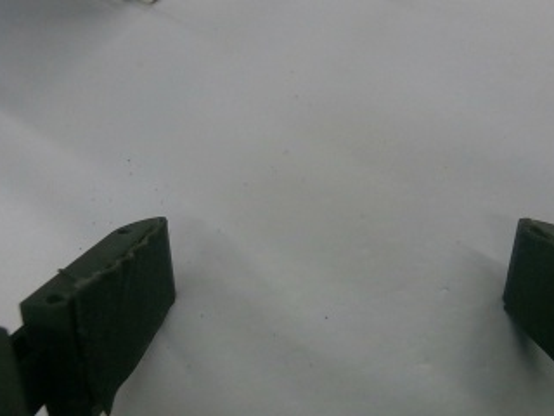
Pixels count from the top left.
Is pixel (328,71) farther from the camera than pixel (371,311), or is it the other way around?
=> pixel (328,71)
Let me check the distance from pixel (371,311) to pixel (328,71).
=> approx. 8.7 cm
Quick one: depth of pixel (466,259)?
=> approx. 10.3 cm
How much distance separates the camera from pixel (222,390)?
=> approx. 9.2 cm
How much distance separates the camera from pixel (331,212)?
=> approx. 11.2 cm
